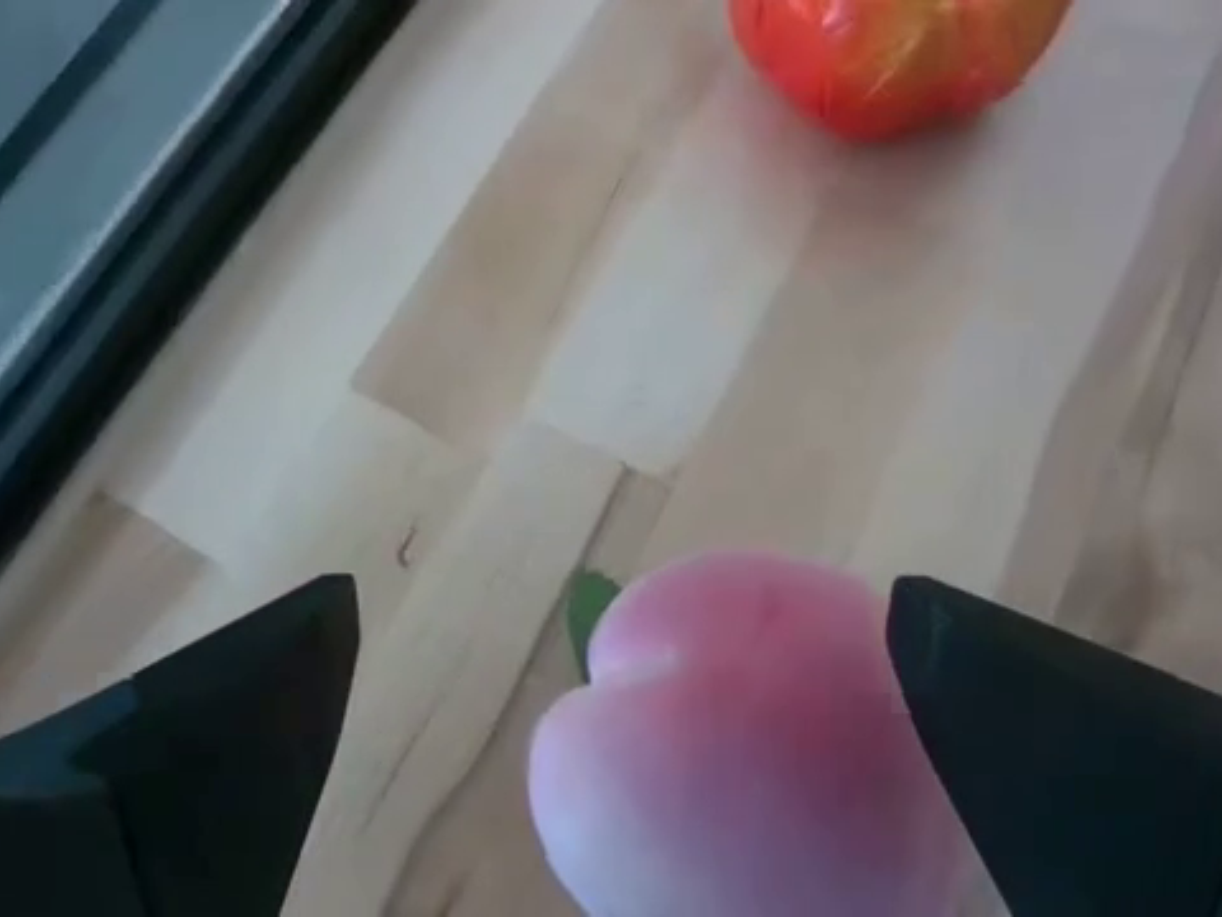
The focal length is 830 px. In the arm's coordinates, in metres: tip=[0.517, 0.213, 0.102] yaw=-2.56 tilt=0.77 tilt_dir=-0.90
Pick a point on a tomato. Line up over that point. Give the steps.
Tomato: at (887, 64)
Where the gripper would land: (631, 669)
Offset right in the image ≈ 0.066 m
Offset up in the image ≈ 0.136 m
Image right, in the arm's axes = (cos(yaw), sin(yaw)) = (cos(-2.56), sin(-2.56)) = (-0.836, -0.549)
Image up, in the arm's axes = (-sin(yaw), cos(yaw)) = (0.549, -0.836)
Move = offset right × image right + offset up × image up = 0.066 × (-0.836, -0.549) + 0.136 × (0.549, -0.836) = (0.019, -0.150) m
New position = tip + move = (0.517, 0.213) + (0.019, -0.150) = (0.536, 0.063) m
Length of the move = √(0.019² + (-0.150)²) = 0.151 m
Lined up before moving (within 0.02 m)? 0.151 ≥ 0.02, so no
